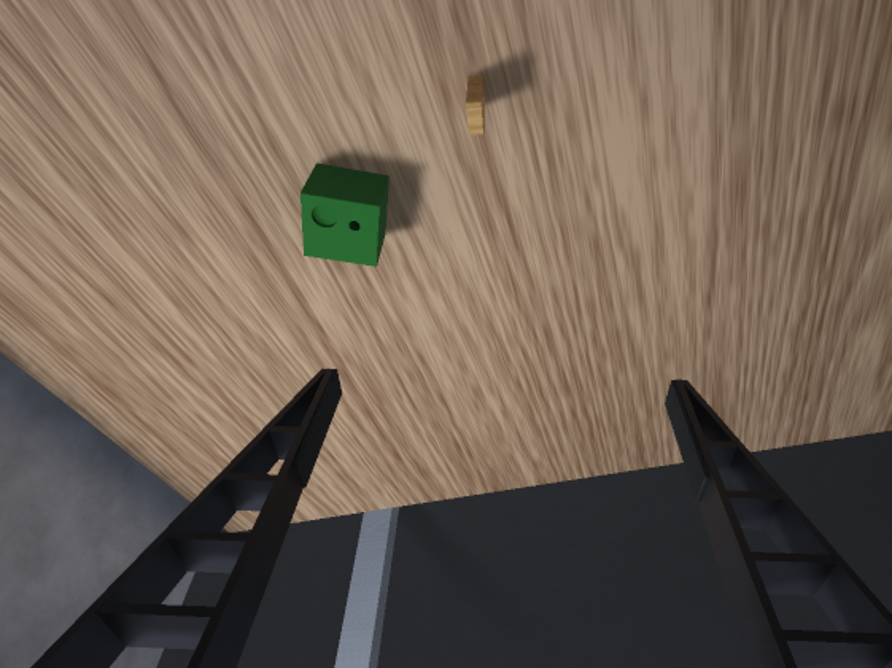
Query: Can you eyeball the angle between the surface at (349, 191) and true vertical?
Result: 0°
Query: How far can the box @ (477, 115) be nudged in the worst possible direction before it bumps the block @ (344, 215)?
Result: 9.2 centimeters
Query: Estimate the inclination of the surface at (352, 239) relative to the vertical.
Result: 90°
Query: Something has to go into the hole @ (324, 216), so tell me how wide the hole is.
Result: 2.0 centimeters
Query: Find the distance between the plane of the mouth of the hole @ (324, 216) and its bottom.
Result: 0.4 centimeters
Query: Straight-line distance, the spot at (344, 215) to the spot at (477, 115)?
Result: 13.4 centimeters
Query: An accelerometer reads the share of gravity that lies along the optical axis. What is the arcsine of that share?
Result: 48°
